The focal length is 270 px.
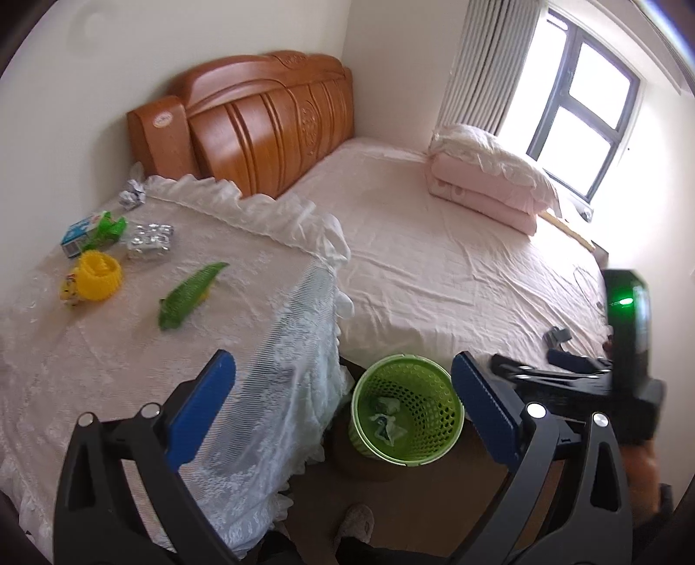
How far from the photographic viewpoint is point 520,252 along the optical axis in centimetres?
106.4

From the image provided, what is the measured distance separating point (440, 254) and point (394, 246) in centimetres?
18.1

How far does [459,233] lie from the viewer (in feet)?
3.48

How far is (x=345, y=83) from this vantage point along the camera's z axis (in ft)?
4.28

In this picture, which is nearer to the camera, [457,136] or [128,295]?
[128,295]

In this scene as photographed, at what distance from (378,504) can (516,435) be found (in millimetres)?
1077

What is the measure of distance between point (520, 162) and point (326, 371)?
1.28 meters

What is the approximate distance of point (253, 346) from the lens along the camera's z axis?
28.2 centimetres

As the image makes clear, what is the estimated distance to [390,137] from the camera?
64.59 inches

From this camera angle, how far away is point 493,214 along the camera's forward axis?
117.9cm

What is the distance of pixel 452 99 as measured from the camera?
1493 mm

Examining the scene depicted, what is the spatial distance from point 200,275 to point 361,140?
1.66 metres

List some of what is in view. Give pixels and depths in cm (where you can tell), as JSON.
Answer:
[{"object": "pink sheet", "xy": [434, 260], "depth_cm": 91.1}, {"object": "lace-covered table", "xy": [130, 383]}, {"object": "yellow cup", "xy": [99, 276]}, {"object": "green mesh waste basket", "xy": [406, 406]}, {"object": "blue-and-white carton", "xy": [80, 232]}, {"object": "green wrapper", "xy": [188, 294], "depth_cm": 27.4}]

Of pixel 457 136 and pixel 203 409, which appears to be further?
pixel 457 136

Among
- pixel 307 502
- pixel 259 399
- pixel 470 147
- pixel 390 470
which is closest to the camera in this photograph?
pixel 259 399

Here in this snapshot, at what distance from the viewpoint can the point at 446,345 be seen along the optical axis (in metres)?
0.67

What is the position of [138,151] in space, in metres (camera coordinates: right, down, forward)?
(-0.494, -0.318, 0.447)

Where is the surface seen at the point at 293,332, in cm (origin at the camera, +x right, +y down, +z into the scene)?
(-6.0, 6.0, 31.9)
